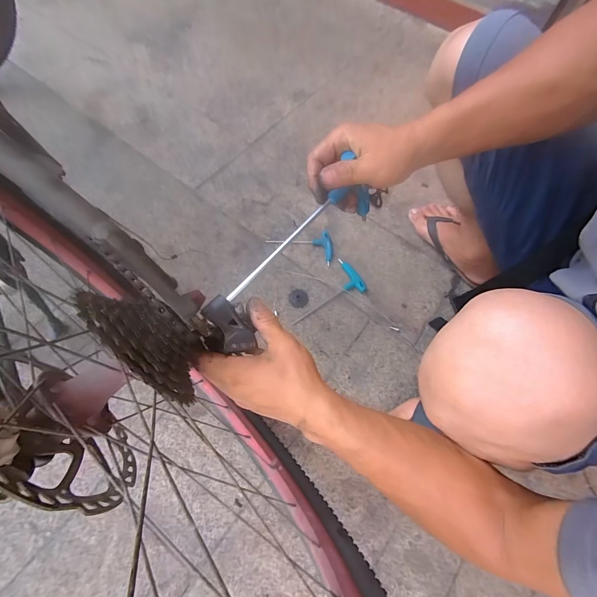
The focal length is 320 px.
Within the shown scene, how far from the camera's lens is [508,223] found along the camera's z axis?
437mm

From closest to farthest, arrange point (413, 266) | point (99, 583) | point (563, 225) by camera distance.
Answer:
point (563, 225), point (99, 583), point (413, 266)

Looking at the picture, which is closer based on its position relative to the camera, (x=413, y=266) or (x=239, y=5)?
(x=413, y=266)

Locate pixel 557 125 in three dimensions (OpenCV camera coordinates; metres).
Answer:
(0.239, -0.159, 0.293)

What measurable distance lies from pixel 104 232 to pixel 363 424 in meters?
0.251

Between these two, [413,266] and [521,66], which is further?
[413,266]

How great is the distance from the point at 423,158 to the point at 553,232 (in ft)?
0.772

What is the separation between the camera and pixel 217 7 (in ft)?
3.445

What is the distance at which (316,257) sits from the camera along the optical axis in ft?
2.250

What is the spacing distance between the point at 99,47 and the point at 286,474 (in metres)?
1.237

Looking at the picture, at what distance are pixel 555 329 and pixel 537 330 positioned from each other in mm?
10

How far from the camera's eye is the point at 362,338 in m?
0.617

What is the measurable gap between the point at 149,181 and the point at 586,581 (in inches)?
34.63

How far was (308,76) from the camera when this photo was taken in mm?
915

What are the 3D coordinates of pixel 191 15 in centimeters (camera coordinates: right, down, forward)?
(-33.6, -89.2, 100.3)

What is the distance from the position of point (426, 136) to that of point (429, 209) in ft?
1.440

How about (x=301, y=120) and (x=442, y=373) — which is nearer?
(x=442, y=373)

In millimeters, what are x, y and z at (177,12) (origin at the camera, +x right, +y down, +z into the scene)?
(-389, -922, 1023)

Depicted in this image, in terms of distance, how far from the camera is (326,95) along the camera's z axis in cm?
89.4

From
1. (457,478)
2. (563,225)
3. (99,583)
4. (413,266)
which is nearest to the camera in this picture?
(457,478)

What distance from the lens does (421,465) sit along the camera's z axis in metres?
0.271

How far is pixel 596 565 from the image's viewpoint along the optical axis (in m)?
0.188

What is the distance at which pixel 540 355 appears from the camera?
199 mm
